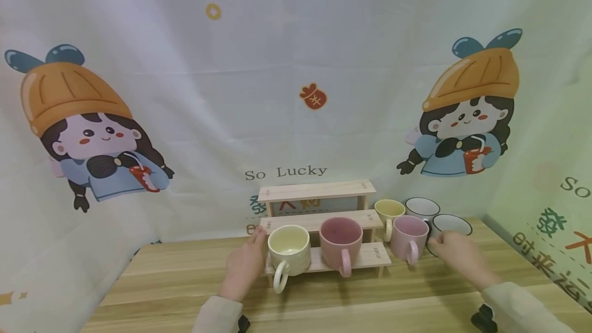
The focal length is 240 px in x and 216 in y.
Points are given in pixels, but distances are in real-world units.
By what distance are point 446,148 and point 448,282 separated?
0.34 m

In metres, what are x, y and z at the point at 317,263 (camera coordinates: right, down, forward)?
(0.032, 0.250, 0.547)

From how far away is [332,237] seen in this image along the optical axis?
53.8 centimetres

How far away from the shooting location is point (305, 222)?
0.64 m

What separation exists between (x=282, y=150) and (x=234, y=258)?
284 millimetres

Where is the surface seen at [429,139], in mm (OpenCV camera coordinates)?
(306, -70, 577)

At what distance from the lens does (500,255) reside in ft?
1.88

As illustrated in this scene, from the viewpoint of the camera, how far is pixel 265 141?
569 millimetres

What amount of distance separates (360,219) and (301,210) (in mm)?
175

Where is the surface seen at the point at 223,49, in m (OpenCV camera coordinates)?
(-0.151, -0.243, 0.451)

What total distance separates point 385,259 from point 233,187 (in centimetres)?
41.6

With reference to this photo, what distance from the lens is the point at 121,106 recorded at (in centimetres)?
49.9

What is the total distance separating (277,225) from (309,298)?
19.0cm

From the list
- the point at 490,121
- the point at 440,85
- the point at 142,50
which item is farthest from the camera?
the point at 490,121

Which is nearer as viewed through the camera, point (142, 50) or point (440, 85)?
point (142, 50)

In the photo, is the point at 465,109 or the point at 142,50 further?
the point at 465,109

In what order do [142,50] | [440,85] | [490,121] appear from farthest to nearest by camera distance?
[490,121] → [440,85] → [142,50]

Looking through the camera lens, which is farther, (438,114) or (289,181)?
(289,181)

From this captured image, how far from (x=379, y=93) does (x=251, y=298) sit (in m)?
0.57

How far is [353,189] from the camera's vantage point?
2.024ft

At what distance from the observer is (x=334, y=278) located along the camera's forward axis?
55.5 cm

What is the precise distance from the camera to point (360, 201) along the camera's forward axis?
2.293 ft

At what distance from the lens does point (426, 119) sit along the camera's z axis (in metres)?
0.55
